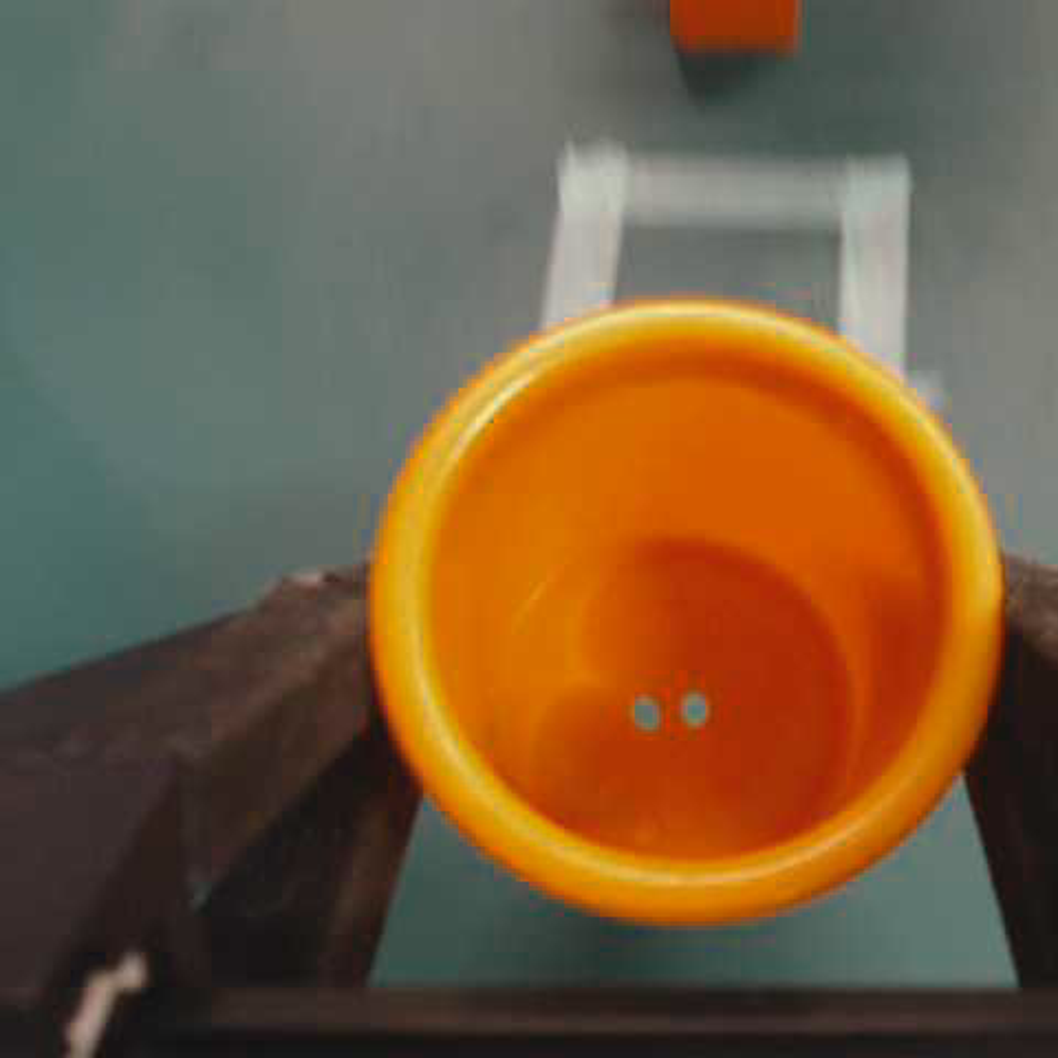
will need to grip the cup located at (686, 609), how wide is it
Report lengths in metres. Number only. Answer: 0.055
